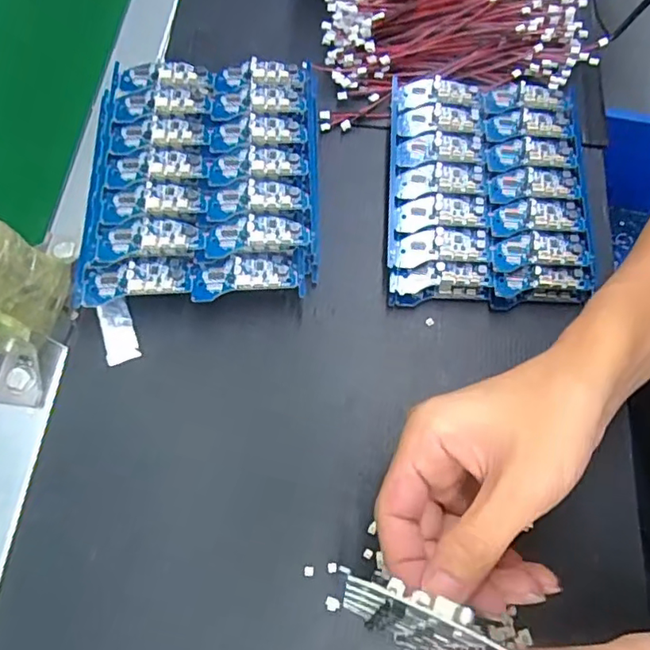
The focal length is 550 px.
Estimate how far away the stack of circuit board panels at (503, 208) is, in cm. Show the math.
Endpoints: (500, 87), (500, 311)
True size ≈ 16.2 cm
Size in pixels = 311 - 87 = 224 px
Distance = focal length × true size / size in pixels = 550 × 16.2 / 224 = 39.8 cm
